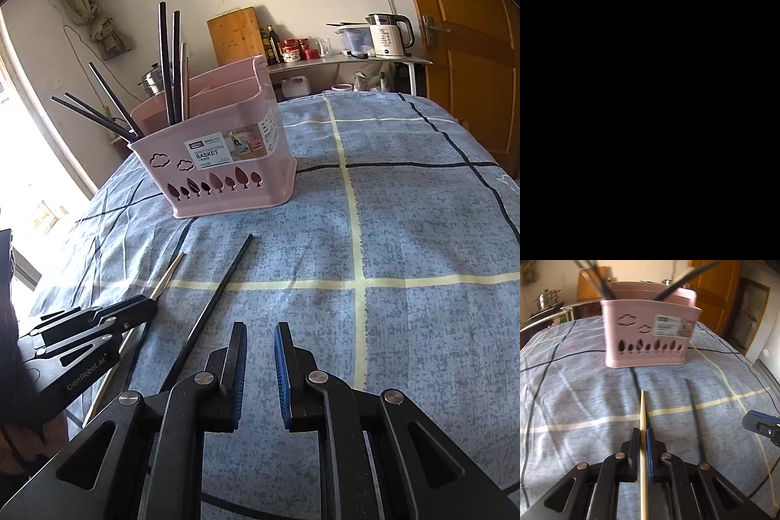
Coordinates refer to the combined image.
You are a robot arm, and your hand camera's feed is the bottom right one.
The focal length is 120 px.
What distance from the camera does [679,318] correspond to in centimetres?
15.6

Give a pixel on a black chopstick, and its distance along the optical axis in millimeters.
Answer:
(695, 416), 148 millimeters

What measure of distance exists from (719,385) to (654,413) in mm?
135

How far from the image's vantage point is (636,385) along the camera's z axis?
0.559 ft

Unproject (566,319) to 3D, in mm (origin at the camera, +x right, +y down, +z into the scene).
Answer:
(-739, -670, 793)

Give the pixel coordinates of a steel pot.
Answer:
(547, 300)

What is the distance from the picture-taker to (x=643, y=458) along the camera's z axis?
0.102 meters

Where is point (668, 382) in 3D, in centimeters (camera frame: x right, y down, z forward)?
(2.7, -1.1, 18.2)

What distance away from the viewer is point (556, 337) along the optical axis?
0.275 m

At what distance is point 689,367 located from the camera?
0.216 meters

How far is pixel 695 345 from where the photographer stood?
29.2 cm

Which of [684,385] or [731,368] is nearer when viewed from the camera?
[684,385]

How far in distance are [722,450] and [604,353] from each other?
25.0 centimetres

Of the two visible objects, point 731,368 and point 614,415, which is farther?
point 731,368

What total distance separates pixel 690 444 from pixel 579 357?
9.05 inches

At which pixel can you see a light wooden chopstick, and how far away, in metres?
[642, 411], 0.140 metres

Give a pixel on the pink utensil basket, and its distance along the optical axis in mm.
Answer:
[645, 344], 181 mm

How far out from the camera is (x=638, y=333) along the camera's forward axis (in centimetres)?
16.4

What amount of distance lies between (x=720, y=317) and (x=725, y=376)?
1.680 m

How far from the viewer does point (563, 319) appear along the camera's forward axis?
81.6 cm

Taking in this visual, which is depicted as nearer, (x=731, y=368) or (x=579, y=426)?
(x=579, y=426)
